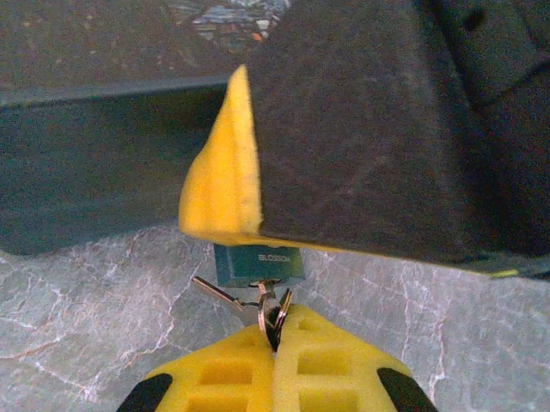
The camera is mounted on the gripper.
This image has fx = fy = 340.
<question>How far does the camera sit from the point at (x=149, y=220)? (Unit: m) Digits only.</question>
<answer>0.125</answer>
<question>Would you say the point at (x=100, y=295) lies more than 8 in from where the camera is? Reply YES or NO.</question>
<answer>NO</answer>
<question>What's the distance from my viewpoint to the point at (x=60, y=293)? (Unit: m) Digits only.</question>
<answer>0.118</answer>
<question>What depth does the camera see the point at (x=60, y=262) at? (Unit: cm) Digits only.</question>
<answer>12.2</answer>
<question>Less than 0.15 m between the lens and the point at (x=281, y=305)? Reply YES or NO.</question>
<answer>YES</answer>
